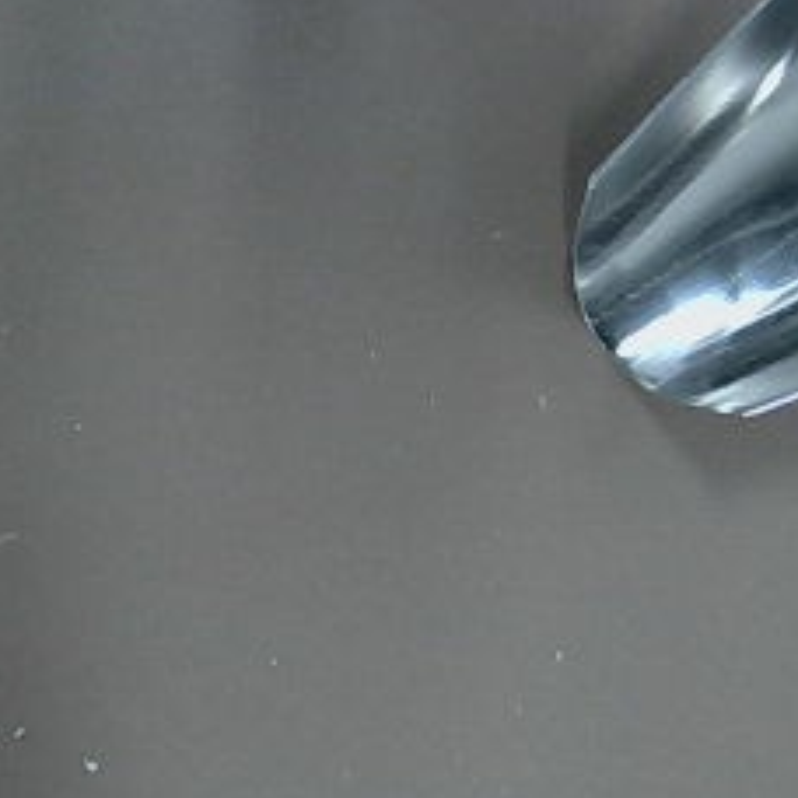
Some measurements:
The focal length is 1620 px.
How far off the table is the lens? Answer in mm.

approximately 394mm

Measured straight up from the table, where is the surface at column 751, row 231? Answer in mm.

approximately 19mm

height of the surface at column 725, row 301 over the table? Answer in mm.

approximately 16mm

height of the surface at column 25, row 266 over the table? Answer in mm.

approximately 0mm

